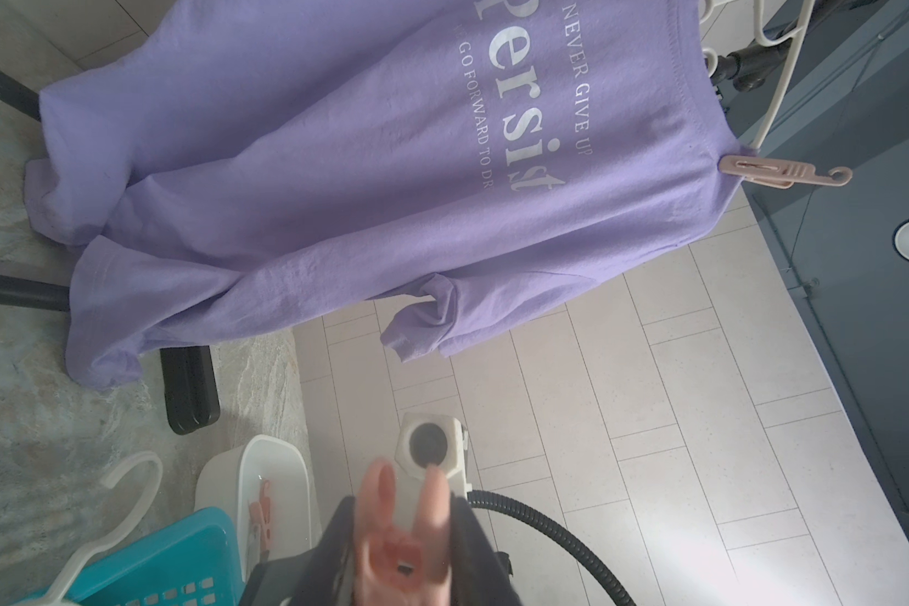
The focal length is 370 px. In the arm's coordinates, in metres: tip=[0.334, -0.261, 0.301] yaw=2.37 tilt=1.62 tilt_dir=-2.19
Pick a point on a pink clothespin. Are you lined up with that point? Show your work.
Pink clothespin: pixel (400, 545)
Spot straight below the gripper: (404, 505)
Offset right in the picture ≈ -0.004 m
Offset up in the picture ≈ -0.014 m
Picture right, in the arm's axes = (cos(yaw), sin(yaw)) = (cos(2.37), sin(2.37)) = (-0.717, 0.697)
Picture up, in the arm's axes = (-sin(yaw), cos(yaw)) = (-0.697, -0.717)
Move = offset right * picture right + offset up * picture up = -0.004 * (-0.717, 0.697) + (-0.014) * (-0.697, -0.717) = (0.013, 0.007) m
Goal = tip + move = (0.334, -0.261) + (0.013, 0.007) = (0.347, -0.254) m
Length of the move = sqrt(0.013^2 + 0.007^2) = 0.015 m
Lined up (within 0.02 m)? 0.015 < 0.02, so yes
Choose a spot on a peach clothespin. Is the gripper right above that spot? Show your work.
Peach clothespin: pixel (781, 173)
Spot straight below the gripper: (404, 505)
Offset right in the picture ≈ 0.030 m
Offset up in the picture ≈ 0.253 m
Picture right, in the arm's axes = (cos(yaw), sin(yaw)) = (cos(2.37), sin(2.37)) = (-0.717, 0.697)
Picture up, in the arm's axes = (-sin(yaw), cos(yaw)) = (-0.697, -0.717)
Move = offset right * picture right + offset up * picture up = 0.030 * (-0.717, 0.697) + 0.253 * (-0.697, -0.717) = (-0.198, -0.160) m
Goal = tip + move = (0.334, -0.261) + (-0.198, -0.160) = (0.136, -0.421) m
Length of the move = sqrt((-0.198)^2 + (-0.160)^2) = 0.255 m
Lined up (within 0.02 m)? 0.255 >= 0.02, so no
